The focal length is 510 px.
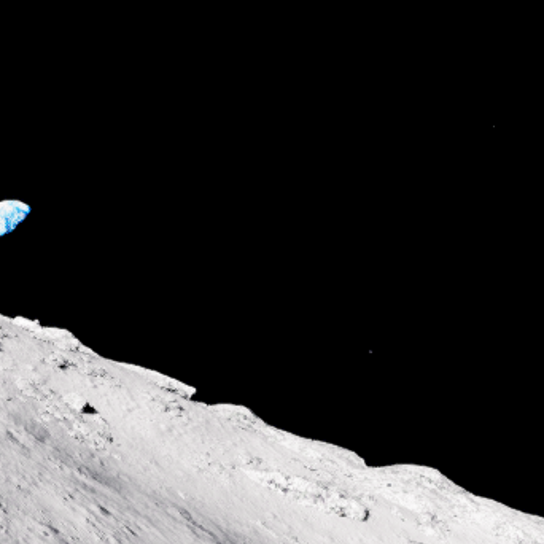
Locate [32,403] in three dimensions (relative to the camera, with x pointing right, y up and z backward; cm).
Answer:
(-1983, -1097, -3852)

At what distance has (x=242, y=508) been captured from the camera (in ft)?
133

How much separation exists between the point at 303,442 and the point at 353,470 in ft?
23.5

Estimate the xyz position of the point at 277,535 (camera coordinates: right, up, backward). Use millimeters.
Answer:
(433, -20872, -38223)

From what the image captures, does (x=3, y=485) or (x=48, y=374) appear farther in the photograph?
(x=48, y=374)

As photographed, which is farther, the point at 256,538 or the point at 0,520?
the point at 256,538

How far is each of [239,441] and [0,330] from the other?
97.9 feet

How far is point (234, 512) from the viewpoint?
128 ft

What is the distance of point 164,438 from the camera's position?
154 ft

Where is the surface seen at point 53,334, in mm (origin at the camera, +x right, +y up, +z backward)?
(-30354, -8888, -66082)

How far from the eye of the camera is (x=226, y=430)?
57.4 meters

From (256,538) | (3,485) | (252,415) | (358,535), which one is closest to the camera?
(3,485)

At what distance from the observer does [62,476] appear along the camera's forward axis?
1042 inches

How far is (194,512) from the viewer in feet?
112

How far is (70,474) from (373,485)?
137ft

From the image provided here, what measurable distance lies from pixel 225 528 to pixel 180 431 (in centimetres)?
1729

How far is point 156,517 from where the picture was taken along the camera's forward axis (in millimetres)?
27934

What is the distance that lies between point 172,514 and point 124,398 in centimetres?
2222

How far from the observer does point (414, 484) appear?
62.5 meters

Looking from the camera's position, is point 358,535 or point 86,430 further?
point 358,535

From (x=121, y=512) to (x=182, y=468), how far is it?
18.0m

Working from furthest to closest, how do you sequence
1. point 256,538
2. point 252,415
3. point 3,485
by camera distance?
point 252,415, point 256,538, point 3,485

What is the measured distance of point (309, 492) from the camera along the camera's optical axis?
47608mm
